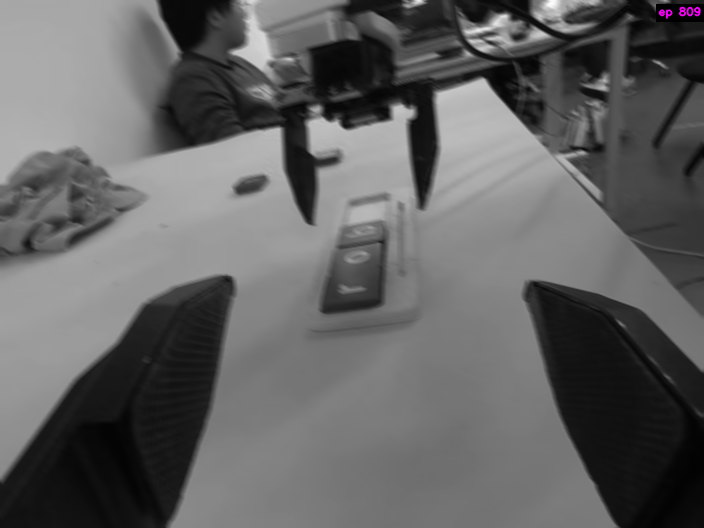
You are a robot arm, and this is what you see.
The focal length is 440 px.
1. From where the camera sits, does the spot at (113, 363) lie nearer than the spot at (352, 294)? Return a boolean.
true
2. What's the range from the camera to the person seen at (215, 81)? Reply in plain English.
Somewhere near 1031 mm.
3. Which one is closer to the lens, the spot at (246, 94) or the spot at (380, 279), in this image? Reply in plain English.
Looks like the spot at (380, 279).
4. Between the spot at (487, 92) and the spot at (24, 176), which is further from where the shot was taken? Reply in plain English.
That would be the spot at (487, 92).
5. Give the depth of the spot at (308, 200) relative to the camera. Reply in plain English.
I'd estimate 273 mm.
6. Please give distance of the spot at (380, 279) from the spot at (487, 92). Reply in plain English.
Roughly 478 mm in a straight line.
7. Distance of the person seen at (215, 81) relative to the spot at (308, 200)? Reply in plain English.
Around 908 mm.
